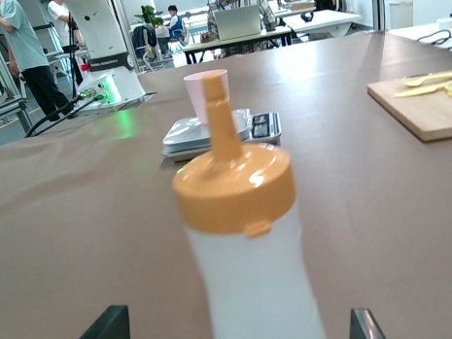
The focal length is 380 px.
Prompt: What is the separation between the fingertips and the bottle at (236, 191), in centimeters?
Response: around 5.8cm

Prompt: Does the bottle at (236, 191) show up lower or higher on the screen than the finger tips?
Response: higher

